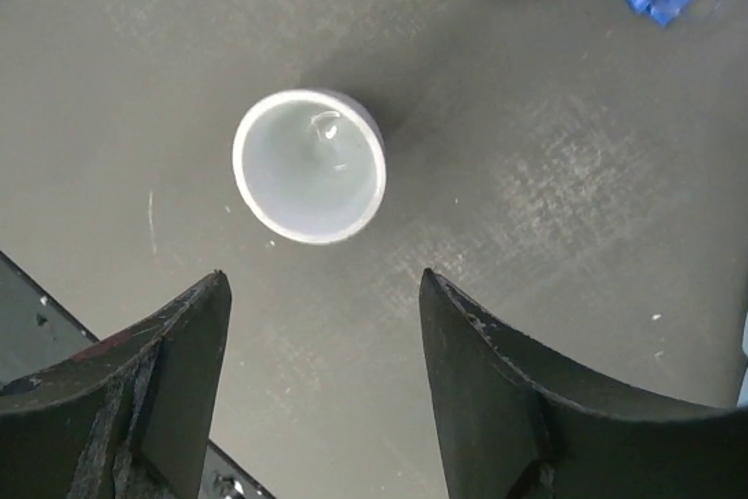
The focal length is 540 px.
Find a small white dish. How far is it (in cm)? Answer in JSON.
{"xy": [308, 166], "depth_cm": 19.2}
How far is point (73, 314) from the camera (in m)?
0.24
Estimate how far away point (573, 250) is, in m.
0.19
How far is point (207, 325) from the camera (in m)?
0.12
